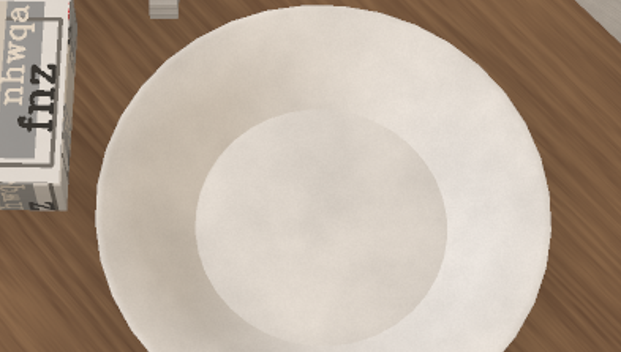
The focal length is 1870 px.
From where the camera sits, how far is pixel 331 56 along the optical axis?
779 millimetres

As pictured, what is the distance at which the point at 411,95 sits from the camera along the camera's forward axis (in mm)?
777

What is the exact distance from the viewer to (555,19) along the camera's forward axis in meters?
0.805

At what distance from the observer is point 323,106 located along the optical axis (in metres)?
0.780

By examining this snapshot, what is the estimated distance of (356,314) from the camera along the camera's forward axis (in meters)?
0.748

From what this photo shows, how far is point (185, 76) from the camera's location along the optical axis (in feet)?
2.516

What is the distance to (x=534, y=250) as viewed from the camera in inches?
29.21

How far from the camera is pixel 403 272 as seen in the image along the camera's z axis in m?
0.755

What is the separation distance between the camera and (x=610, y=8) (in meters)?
1.398
